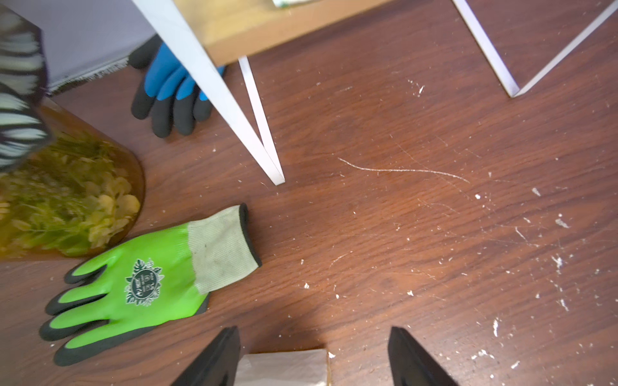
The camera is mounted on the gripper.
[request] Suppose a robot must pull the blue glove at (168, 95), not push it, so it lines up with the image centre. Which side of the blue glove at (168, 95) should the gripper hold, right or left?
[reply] Right
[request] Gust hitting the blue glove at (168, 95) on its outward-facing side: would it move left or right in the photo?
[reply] Right
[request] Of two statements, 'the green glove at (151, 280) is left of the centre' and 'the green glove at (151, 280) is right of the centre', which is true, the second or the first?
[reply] The first
